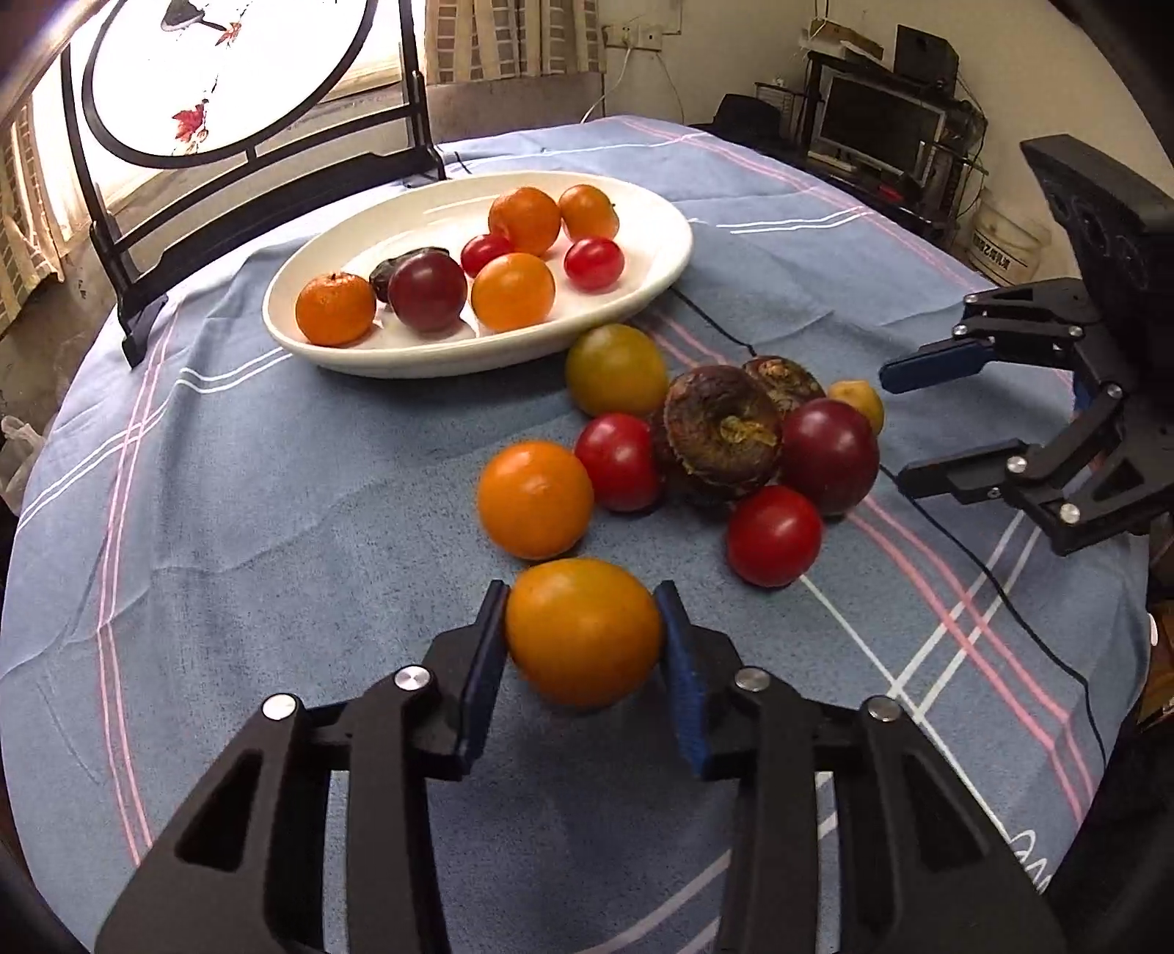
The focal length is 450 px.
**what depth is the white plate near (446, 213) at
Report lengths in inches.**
About 11.6in.

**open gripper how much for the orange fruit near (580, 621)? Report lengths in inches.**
It measures about 1.4in.

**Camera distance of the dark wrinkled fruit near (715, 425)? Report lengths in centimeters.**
I'd estimate 12.1cm.

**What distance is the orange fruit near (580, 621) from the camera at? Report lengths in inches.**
Roughly 3.7in from the viewpoint.

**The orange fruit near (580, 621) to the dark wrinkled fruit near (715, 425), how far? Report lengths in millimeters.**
Roughly 65mm.

